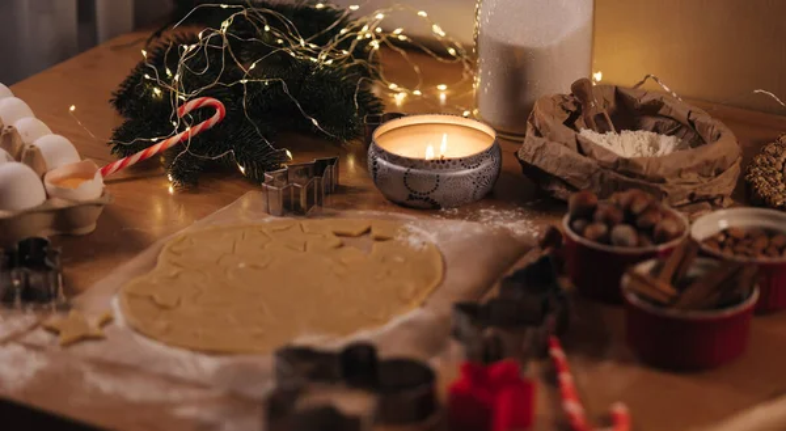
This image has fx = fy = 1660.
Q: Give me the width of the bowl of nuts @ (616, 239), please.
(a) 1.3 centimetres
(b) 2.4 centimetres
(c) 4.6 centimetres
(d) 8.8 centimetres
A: (d)
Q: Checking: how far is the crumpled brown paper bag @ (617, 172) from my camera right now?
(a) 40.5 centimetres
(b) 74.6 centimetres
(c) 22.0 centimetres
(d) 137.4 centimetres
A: (d)
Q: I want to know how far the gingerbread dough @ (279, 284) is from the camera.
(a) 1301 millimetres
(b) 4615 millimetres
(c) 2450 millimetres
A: (a)
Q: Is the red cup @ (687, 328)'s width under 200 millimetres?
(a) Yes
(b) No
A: (a)
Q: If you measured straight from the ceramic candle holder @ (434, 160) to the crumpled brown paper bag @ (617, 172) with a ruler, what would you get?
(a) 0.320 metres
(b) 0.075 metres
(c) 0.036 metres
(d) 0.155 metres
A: (d)
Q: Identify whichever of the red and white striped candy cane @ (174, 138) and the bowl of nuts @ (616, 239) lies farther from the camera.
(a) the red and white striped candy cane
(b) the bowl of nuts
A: (a)
